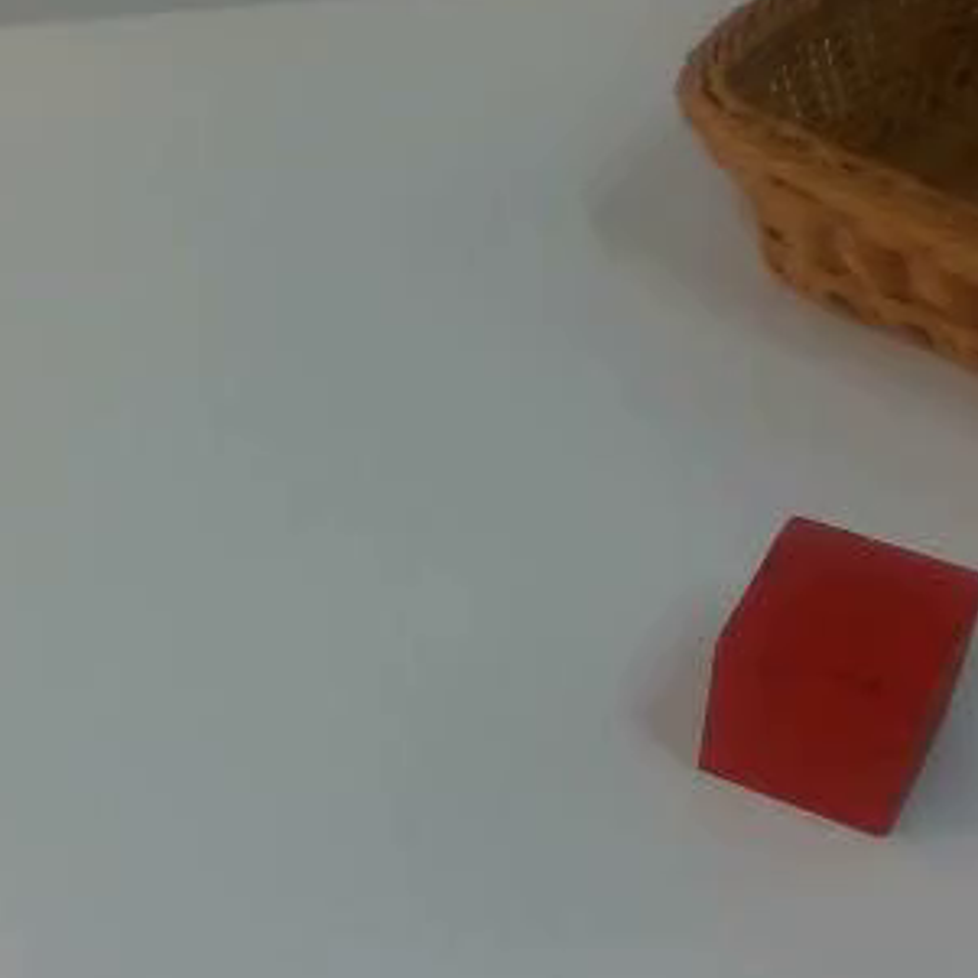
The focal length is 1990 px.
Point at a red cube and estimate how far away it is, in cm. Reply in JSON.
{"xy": [843, 641], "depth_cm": 46.2}
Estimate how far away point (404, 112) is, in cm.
69.6
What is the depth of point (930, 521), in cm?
55.6
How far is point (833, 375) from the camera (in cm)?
59.8
